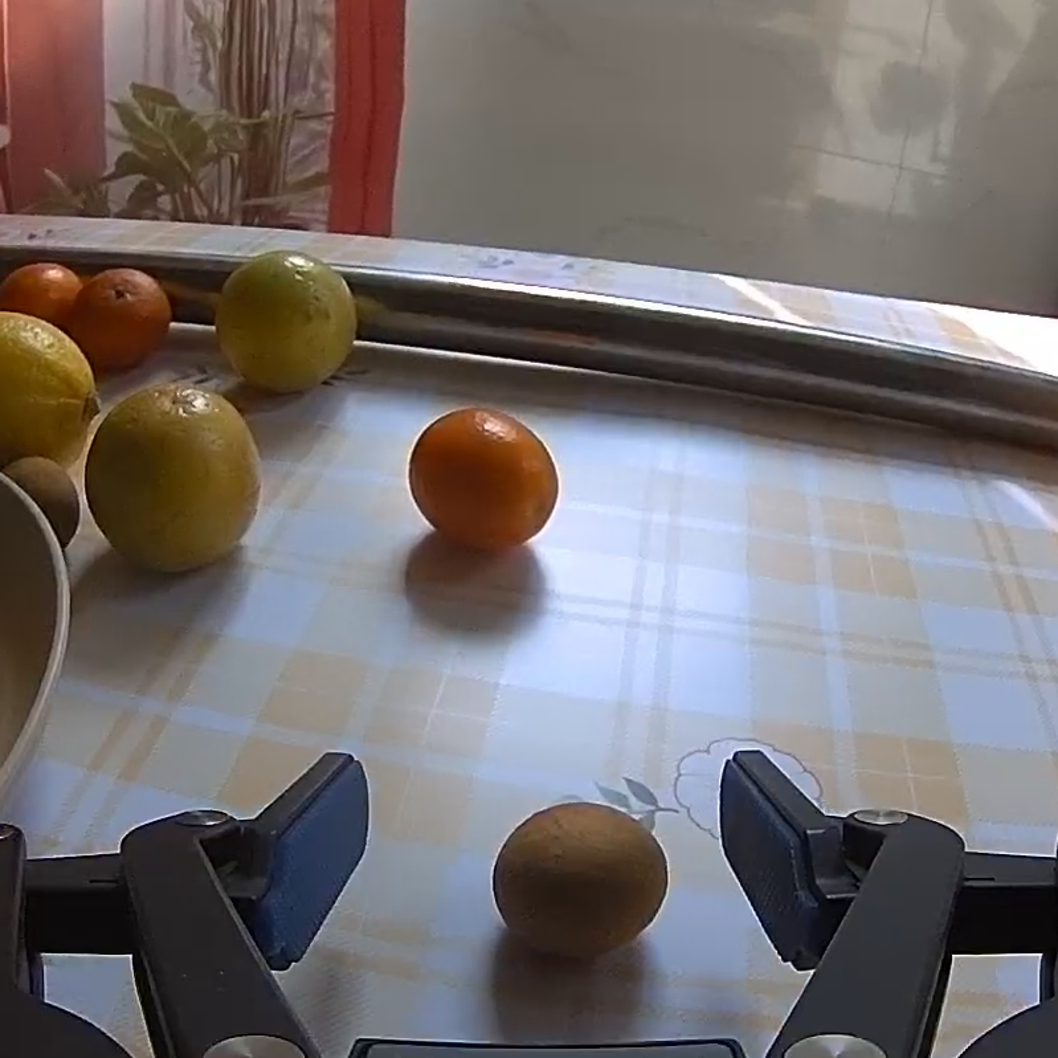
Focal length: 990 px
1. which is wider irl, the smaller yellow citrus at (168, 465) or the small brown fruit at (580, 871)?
The smaller yellow citrus
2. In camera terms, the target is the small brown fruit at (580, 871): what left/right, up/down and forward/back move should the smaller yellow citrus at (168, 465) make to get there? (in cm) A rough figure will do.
Right 10 cm, down 7 cm, back 7 cm
